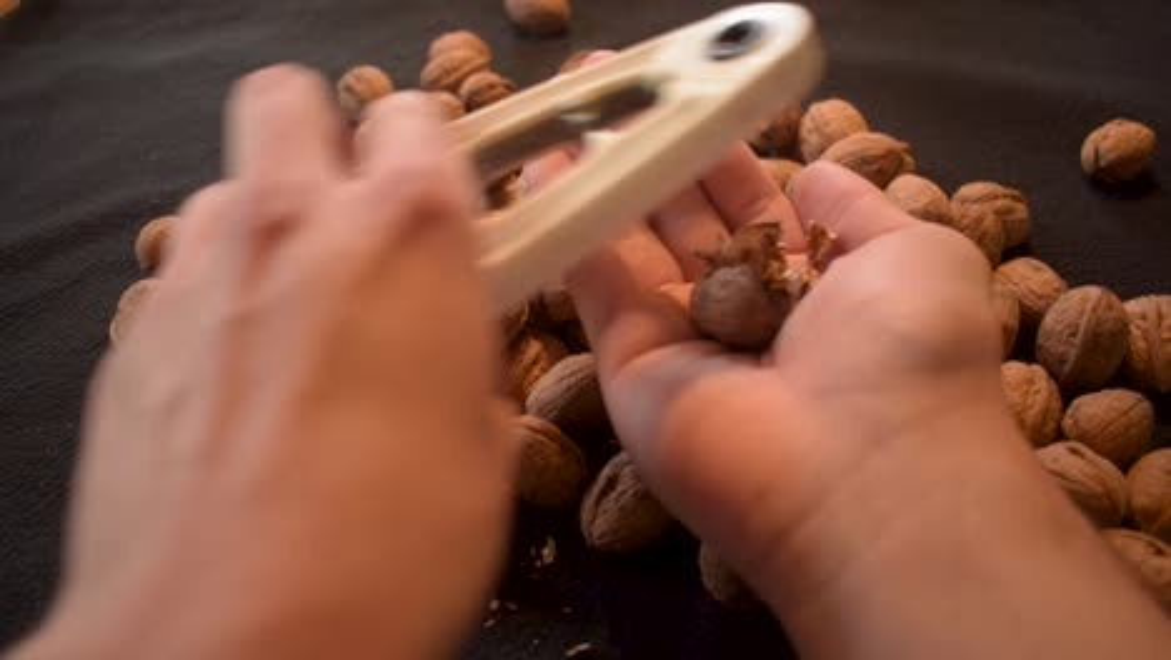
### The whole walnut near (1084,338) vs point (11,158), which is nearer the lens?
the whole walnut near (1084,338)

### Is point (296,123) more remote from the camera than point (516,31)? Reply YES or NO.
NO

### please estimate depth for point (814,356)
Around 468mm.

